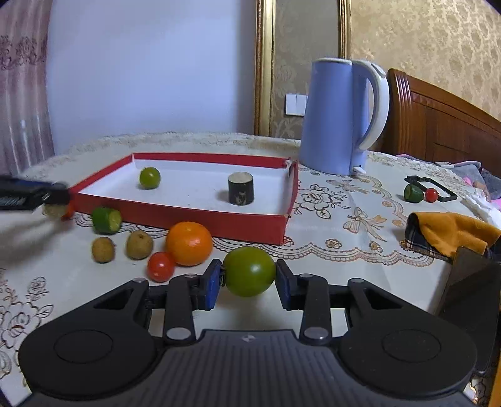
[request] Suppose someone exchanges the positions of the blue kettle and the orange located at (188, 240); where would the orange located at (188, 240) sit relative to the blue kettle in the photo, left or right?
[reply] Right.
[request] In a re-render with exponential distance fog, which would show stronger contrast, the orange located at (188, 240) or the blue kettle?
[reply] The orange.
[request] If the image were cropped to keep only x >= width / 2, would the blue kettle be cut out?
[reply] No.
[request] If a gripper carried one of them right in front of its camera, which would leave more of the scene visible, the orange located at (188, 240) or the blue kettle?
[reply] The orange.
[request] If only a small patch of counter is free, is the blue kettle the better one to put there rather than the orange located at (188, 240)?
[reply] No.
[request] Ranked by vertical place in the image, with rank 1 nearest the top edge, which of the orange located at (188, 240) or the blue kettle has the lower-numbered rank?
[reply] The blue kettle.
